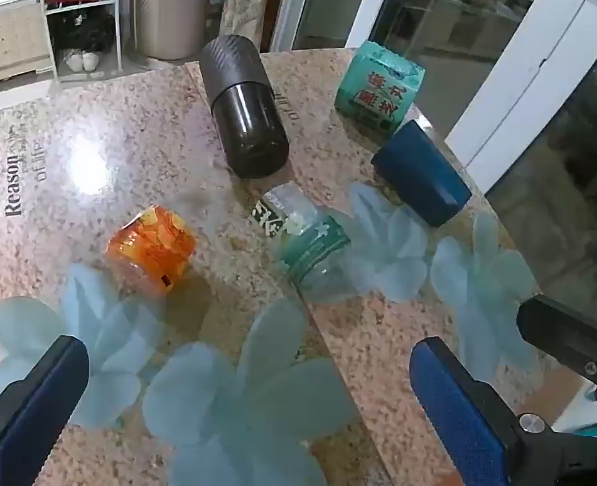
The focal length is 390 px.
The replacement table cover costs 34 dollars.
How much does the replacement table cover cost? 34 dollars
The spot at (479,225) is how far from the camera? The spot at (479,225) sits about 487 mm away.
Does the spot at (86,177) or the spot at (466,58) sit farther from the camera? Probably the spot at (466,58).
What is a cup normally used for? A cup is normally used for holding drinks.
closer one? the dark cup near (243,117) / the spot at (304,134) The dark cup near (243,117), I think.
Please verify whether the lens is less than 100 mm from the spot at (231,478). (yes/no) no
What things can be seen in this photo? A dark bottle-like container, a dark blue cup, a green wrapped item, a clear item with a green label, an orange wrapped item, a table and gripper fingers are in view.
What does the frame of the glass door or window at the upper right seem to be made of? It seems to be made of white-painted metal or plastic.
